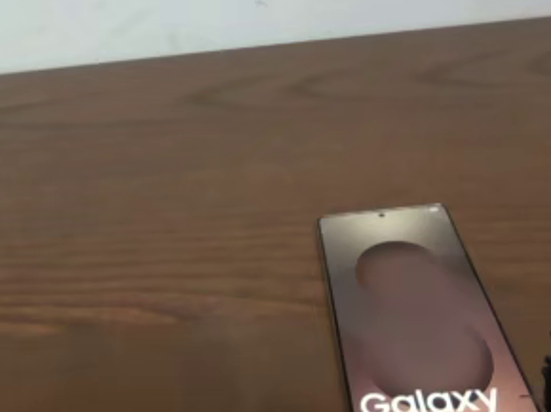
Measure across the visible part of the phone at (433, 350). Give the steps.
Actual span ≈ 7.5 cm
Edges: (345, 366), (504, 338)
Apparent span = √((504 - 345)² + (366 - 338)²) = 161 px
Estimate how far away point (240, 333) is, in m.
0.314
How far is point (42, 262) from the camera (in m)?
0.375
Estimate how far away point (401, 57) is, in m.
0.562
